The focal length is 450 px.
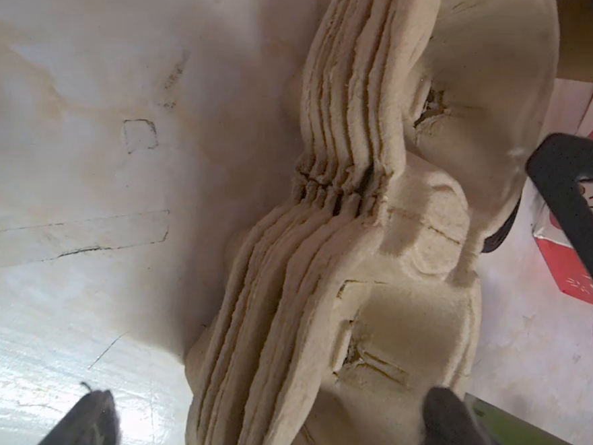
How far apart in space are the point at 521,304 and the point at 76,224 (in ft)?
1.25

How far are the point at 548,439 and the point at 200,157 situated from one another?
0.790ft

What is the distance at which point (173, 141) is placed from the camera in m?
0.17

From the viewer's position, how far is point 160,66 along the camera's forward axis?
0.524ft

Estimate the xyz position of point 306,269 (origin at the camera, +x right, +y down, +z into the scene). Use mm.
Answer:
(2, 12, 133)

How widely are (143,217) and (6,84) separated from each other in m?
0.06

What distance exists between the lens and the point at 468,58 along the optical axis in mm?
205

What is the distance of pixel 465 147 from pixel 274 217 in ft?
0.31

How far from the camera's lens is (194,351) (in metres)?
0.20

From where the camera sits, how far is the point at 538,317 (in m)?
0.45

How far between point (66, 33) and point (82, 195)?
0.05 meters

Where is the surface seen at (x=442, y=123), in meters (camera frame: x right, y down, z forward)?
(0.065, -0.043, 0.205)

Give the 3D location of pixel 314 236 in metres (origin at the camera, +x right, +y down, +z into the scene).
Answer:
(0.005, 0.003, 0.139)

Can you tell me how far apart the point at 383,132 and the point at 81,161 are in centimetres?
10.2

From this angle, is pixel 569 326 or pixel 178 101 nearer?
pixel 178 101

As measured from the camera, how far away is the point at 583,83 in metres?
0.41

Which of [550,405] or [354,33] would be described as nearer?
[354,33]

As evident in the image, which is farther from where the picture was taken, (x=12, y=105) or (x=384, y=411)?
(x=384, y=411)

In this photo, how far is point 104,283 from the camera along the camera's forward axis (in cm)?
16.8

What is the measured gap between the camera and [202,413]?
148 millimetres

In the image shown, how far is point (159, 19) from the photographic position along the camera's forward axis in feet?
0.51

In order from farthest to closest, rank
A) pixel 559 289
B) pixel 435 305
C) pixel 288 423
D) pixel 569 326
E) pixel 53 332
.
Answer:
pixel 569 326, pixel 559 289, pixel 435 305, pixel 53 332, pixel 288 423

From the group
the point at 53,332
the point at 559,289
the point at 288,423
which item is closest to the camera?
the point at 288,423
